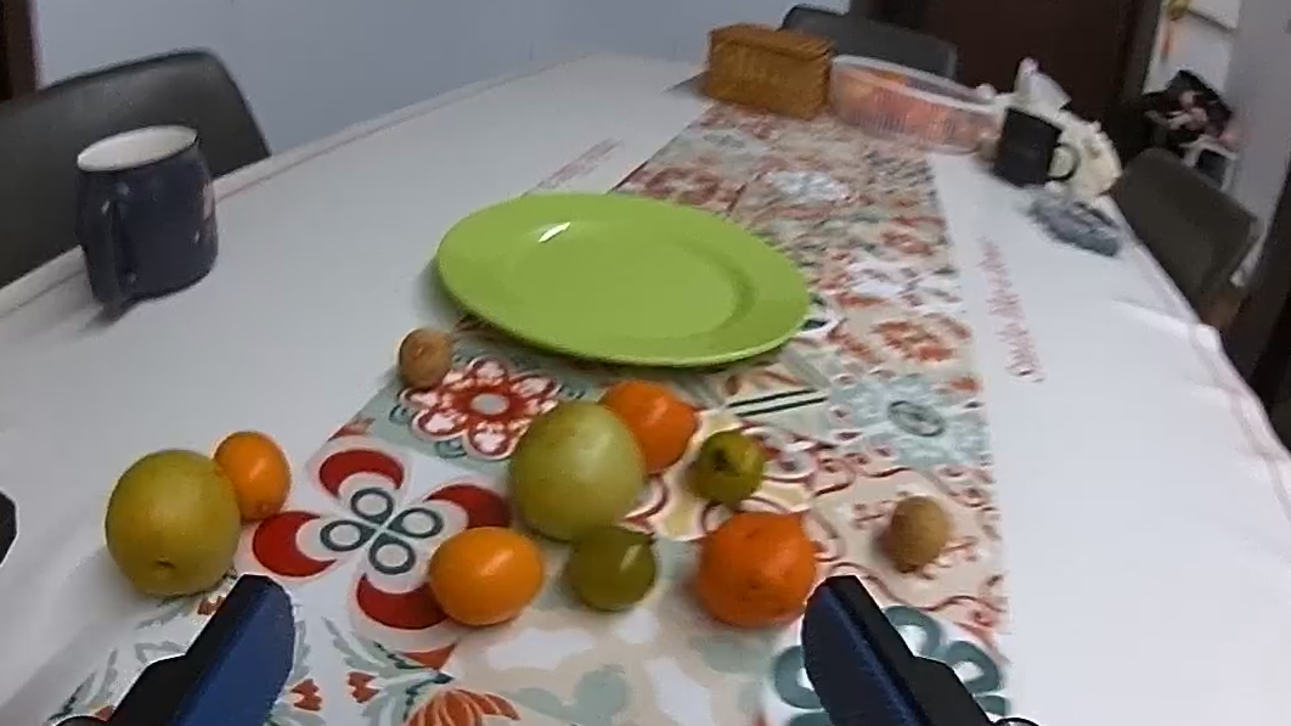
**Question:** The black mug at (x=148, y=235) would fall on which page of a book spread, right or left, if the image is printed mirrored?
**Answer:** right

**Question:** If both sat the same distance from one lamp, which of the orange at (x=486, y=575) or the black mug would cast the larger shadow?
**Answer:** the black mug

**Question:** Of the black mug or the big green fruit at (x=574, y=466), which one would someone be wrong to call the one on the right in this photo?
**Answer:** the black mug

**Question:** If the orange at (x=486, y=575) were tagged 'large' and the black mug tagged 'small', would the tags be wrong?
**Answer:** yes

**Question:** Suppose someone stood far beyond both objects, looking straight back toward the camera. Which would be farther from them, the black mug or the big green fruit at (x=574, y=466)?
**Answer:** the big green fruit

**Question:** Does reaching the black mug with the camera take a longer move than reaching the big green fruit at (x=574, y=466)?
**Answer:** yes

